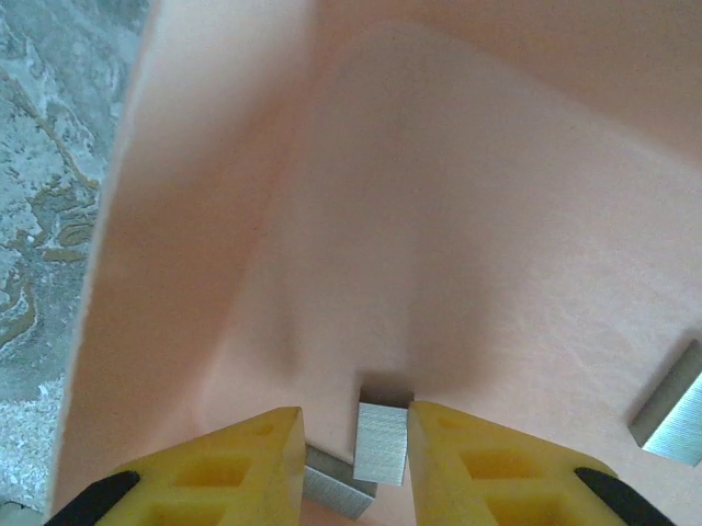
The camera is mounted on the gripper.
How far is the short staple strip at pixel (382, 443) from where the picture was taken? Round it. 10 cm
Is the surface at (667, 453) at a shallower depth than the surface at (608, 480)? Nope
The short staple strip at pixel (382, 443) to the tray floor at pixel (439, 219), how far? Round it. 5 cm
